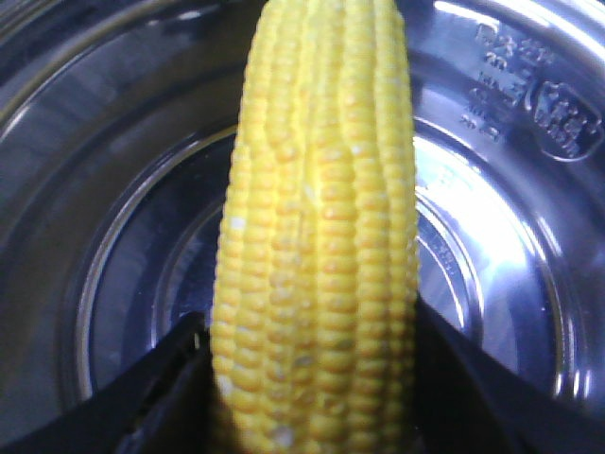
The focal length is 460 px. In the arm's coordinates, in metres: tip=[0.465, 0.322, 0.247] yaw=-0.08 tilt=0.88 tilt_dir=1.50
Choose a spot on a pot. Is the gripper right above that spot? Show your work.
Pot: pixel (114, 189)
Going straight down, the gripper lands at: (311, 343)
Error right in the picture ≈ -0.077 m
Error up in the picture ≈ 0.072 m
Picture right, in the arm's axes = (cos(yaw), sin(yaw)) = (cos(-0.08), sin(-0.08)) = (0.997, -0.080)
Picture up, in the arm's axes = (-sin(yaw), cos(yaw)) = (0.080, 0.997)
Move = error right × picture right + error up × picture up = -0.077 × (0.997, -0.080) + 0.072 × (0.080, 0.997) = (-0.071, 0.078) m
Target = tip + move = (0.465, 0.322) + (-0.071, 0.078) = (0.394, 0.400) m
Length of the move = √((-0.071)² + 0.078²) = 0.105 m
Lined up (within 0.02 m)? 0.105 ≥ 0.02, so no
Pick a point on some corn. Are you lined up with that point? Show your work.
Corn: pixel (317, 218)
Going straight down, the gripper lands at: (311, 343)
Error right in the picture ≈ 0.002 m
Error up in the picture ≈ 0.014 m
Picture right, in the arm's axes = (cos(yaw), sin(yaw)) = (cos(-0.08), sin(-0.08)) = (0.997, -0.080)
Picture up, in the arm's axes = (-sin(yaw), cos(yaw)) = (0.080, 0.997)
Move = error right × picture right + error up × picture up = 0.002 × (0.997, -0.080) + 0.014 × (0.080, 0.997) = (0.003, 0.014) m
Target = tip + move = (0.465, 0.322) + (0.003, 0.014) = (0.468, 0.336) m
Length of the move = √(0.003² + 0.014²) = 0.014 m
Lined up (within 0.02 m)? 0.014 < 0.02, so yes
